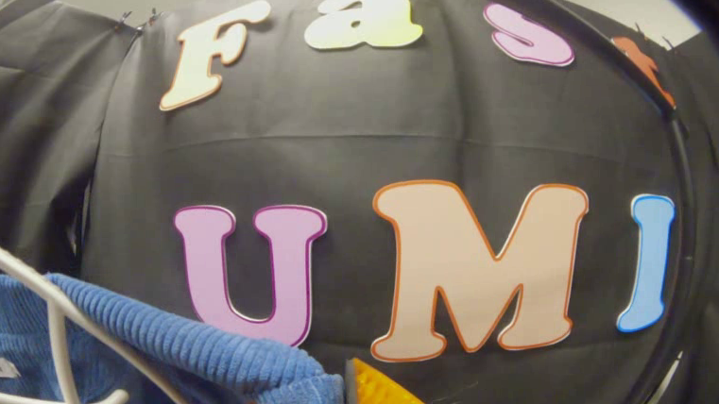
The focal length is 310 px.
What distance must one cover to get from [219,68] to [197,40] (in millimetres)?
174

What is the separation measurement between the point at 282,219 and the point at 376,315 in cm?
21.8

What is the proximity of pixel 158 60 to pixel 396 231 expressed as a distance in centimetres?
75.1

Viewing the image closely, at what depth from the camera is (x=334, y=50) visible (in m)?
0.50

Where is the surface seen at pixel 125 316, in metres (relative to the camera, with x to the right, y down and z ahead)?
(-0.093, 0.049, 0.085)

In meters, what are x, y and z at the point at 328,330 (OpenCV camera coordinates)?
(-0.045, 0.224, 0.423)

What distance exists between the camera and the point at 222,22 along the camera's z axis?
1.857 ft

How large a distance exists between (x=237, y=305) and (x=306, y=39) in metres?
0.59

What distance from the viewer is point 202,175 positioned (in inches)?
18.96

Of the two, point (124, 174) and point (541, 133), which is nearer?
point (541, 133)

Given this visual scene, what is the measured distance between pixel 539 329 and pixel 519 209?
229mm

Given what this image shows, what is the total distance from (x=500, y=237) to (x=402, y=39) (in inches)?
17.08

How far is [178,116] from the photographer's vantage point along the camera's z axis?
1.689ft

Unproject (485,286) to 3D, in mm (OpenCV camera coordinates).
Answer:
(189, 135, 402)

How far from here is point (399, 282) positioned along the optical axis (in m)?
0.41

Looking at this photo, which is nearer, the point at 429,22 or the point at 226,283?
the point at 226,283

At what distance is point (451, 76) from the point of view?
1.527 feet

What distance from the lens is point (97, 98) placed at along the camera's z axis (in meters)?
0.52

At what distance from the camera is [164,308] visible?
45.9cm

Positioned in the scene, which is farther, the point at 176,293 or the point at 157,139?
the point at 157,139

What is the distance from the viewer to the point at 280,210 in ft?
1.45
